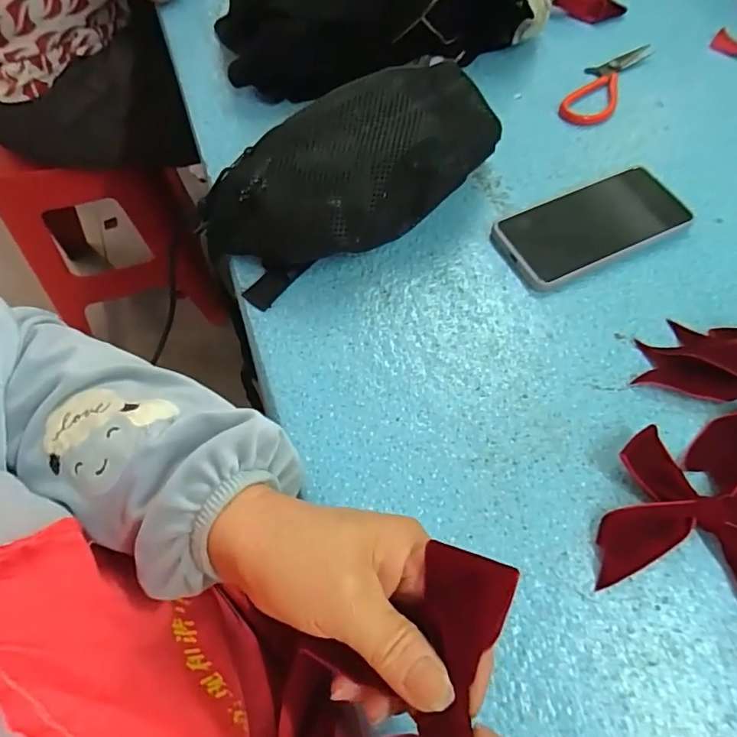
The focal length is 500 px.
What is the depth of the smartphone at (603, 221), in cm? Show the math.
Opposite edges: (508, 263), (666, 190)
Real span parallel to the image plane ≈ 15.1 cm
Apparent span = √((666 - 508)² + (263 - 190)²) = 174 px
Depth = focal length × real span / apparent span = 500 × 15.1 / 174 = 43.4 cm
